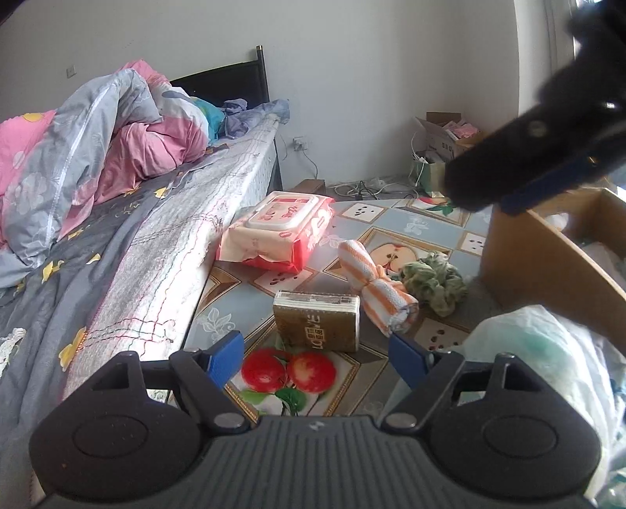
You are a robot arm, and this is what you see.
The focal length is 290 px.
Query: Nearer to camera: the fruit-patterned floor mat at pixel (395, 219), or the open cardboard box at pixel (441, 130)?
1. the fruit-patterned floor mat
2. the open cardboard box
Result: 1
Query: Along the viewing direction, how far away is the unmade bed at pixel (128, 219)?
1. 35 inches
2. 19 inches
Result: 2
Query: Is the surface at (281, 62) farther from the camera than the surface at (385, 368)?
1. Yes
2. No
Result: 1
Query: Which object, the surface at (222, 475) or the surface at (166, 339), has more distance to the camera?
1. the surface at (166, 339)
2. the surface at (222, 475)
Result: 1
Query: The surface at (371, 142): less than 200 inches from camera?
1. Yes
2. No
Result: 1
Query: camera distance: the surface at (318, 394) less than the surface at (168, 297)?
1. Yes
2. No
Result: 1
